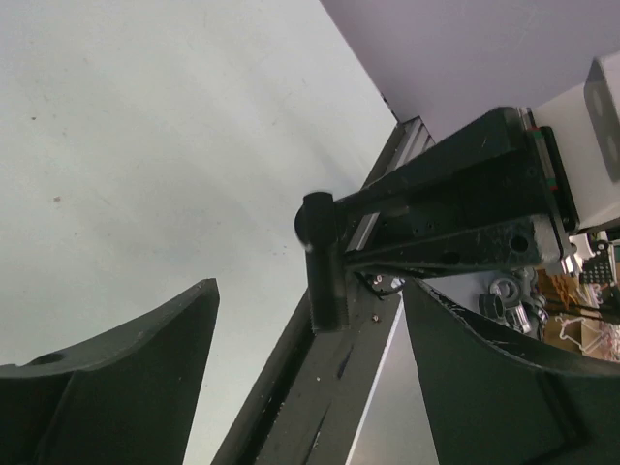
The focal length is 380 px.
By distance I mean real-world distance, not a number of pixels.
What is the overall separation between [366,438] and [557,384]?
0.47 m

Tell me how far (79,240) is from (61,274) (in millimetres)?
30

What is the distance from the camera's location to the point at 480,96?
2.311 ft

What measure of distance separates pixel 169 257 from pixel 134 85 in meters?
0.17

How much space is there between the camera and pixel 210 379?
35.1 cm

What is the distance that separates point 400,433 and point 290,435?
203mm

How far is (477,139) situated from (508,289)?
753 mm

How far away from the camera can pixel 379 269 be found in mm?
223

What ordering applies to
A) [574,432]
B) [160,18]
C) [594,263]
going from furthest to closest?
[594,263], [160,18], [574,432]

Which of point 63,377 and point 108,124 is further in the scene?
point 108,124

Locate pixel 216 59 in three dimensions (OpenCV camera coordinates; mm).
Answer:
(-113, -206, 441)

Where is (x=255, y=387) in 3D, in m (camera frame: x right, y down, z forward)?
(-0.059, 0.153, 0.382)

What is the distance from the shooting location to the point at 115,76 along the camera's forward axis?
0.35m

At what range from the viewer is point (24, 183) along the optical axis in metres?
0.28

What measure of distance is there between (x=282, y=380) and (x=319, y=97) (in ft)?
1.30

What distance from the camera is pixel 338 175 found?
1.819ft

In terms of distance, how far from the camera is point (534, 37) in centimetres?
60.4

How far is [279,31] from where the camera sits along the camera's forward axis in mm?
532

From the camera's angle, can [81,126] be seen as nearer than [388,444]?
Yes

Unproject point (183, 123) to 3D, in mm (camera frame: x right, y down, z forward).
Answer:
(-135, -117, 392)

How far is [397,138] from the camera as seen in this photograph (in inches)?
27.78

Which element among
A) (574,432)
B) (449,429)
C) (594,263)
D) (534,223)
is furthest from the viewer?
(594,263)
